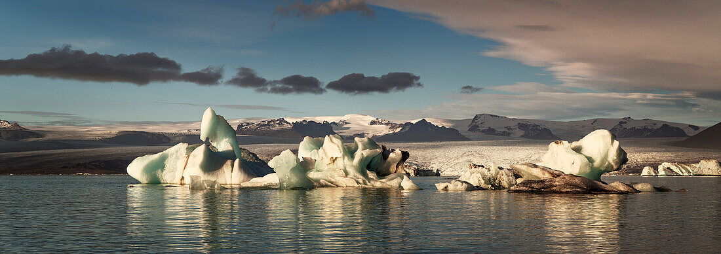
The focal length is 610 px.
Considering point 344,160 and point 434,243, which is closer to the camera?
point 434,243

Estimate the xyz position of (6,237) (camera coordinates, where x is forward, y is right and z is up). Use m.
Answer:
(15.24, -8.89, -2.79)

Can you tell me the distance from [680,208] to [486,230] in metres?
12.4

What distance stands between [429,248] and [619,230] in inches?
258

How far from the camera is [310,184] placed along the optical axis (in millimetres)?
43219

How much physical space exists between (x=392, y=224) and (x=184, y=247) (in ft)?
23.2

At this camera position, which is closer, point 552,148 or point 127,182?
point 552,148

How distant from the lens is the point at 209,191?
3975 cm

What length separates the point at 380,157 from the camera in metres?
48.3

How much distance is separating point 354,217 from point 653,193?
24.3m

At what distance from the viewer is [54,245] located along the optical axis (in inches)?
542

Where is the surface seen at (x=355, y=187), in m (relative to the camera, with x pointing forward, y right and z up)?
(45.06, -0.36, -4.50)

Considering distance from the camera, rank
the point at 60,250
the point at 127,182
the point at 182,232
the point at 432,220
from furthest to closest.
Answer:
the point at 127,182 → the point at 432,220 → the point at 182,232 → the point at 60,250

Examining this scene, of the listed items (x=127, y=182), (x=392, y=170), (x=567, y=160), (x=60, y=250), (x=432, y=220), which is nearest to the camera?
(x=60, y=250)

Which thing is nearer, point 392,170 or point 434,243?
point 434,243

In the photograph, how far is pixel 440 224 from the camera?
1830 cm

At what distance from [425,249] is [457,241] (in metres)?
1.53

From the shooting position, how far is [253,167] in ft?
169

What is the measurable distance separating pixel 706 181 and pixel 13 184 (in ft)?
218

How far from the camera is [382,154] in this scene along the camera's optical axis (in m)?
49.0

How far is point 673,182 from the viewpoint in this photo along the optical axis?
57.6 metres

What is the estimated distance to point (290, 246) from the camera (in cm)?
1360

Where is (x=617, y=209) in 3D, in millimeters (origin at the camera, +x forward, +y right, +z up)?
(23703, 10035, -3209)
